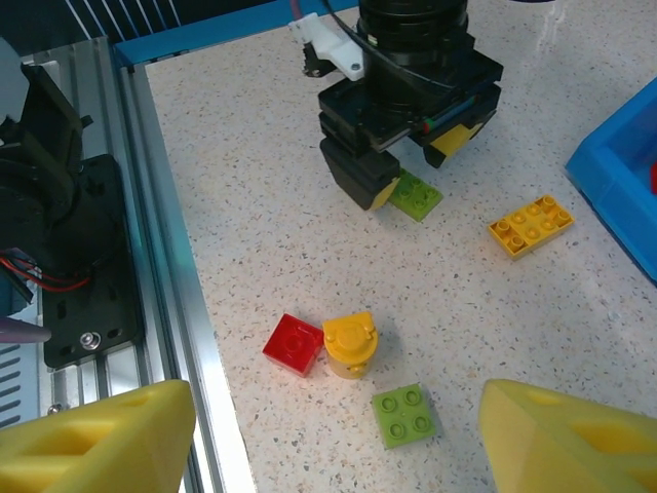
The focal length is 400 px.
Copying the photo's arrangement of the green brick at column 402, row 413 and the yellow brick at column 520, row 231 onto a shelf, which side would the green brick at column 402, row 413 occupy, right or left?
left
Would it be wrong to say the yellow brick at column 520, row 231 is in the left half of the picture?
yes
Starting a slow downward pan at the top of the picture, which would a viewer see before the other: the yellow cylinder at column 350, row 336 or the yellow brick at column 520, row 231?
the yellow brick
